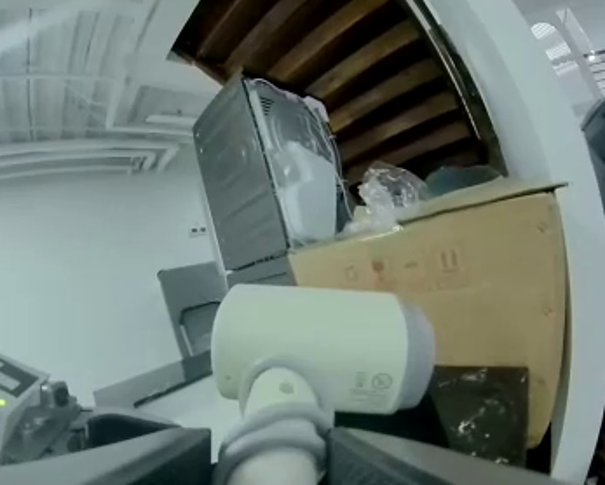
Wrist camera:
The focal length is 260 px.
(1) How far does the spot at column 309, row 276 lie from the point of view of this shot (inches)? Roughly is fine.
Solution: Approx. 24 inches.
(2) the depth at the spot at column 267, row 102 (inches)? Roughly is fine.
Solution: Approx. 46 inches.
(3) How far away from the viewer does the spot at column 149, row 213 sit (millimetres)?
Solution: Approx. 2465 millimetres.
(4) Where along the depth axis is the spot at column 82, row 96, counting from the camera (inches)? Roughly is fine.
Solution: Approx. 63 inches.
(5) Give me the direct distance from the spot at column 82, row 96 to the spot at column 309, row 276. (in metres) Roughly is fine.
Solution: Approx. 2.38 metres.
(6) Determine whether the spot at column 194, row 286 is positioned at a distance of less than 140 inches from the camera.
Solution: Yes.
